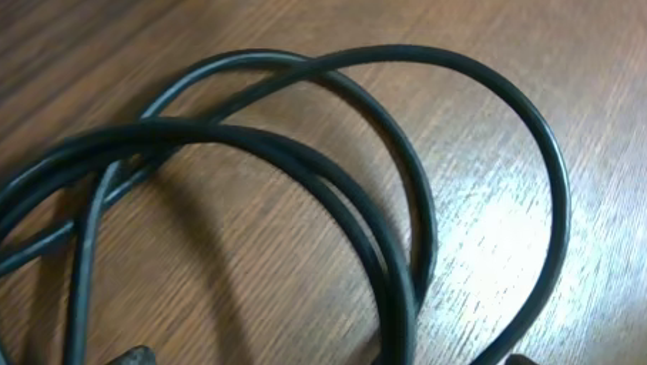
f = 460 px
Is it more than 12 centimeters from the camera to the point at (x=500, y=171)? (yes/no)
Yes
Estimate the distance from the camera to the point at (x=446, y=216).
About 18.5 centimeters
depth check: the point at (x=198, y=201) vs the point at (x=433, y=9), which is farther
The point at (x=433, y=9)
